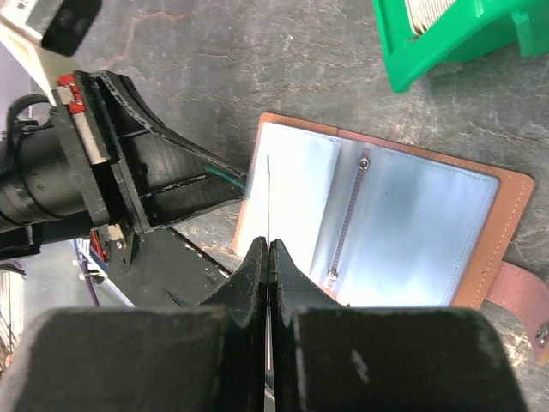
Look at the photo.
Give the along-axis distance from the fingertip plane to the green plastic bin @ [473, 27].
1.8 centimeters
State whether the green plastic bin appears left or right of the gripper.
Right
